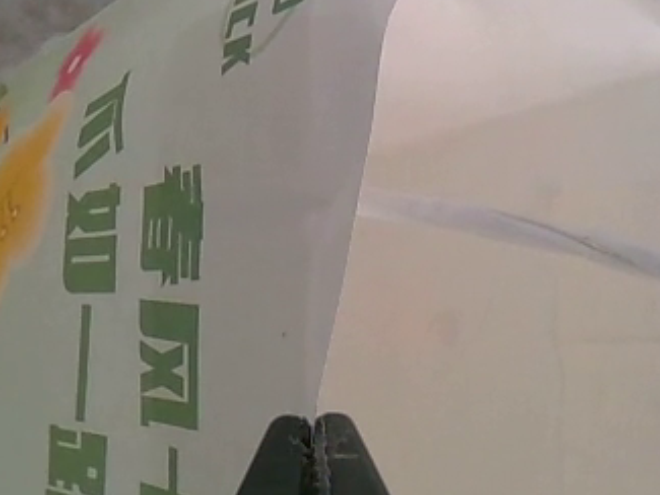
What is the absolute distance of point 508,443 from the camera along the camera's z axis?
25.4 cm

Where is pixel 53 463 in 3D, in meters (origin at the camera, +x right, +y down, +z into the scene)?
(-0.050, 0.039, 0.146)

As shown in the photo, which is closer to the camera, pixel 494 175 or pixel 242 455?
pixel 242 455

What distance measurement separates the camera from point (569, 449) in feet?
0.843

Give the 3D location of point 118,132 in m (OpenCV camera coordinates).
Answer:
(-0.044, -0.024, 0.164)

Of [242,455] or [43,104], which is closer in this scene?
[242,455]

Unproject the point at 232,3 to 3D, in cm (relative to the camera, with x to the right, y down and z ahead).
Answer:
(-1.8, -4.6, 14.6)

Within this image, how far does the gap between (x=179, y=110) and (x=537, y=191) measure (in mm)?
140

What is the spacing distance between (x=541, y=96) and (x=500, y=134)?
17mm

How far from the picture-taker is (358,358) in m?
0.244

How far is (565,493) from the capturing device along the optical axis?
0.253m

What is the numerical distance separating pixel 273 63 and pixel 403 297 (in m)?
0.135

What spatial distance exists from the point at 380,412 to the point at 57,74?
13.5cm

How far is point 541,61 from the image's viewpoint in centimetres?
22.4

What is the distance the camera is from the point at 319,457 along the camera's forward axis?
0.270ft

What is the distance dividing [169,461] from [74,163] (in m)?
0.083

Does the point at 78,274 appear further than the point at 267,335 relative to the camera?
Yes

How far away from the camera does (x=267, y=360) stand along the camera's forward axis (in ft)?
0.364

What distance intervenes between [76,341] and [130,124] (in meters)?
0.045

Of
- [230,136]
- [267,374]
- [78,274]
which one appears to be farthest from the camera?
[78,274]

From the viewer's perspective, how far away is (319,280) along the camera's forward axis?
4.20 inches

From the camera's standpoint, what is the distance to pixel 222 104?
0.447 feet

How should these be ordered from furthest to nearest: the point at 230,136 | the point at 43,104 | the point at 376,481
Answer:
1. the point at 43,104
2. the point at 230,136
3. the point at 376,481
